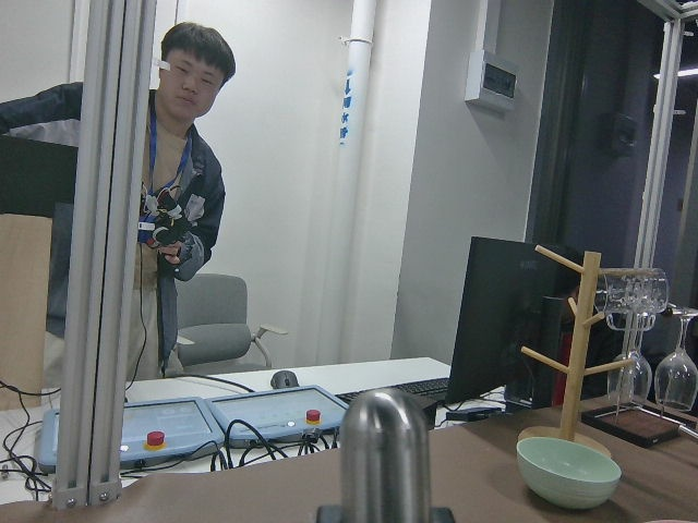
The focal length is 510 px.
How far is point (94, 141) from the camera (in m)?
0.529
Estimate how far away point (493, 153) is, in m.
2.725
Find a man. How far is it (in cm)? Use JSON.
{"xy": [180, 166], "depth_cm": 143.7}
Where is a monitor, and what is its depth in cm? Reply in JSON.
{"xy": [513, 304], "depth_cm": 109.4}
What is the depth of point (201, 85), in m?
1.296
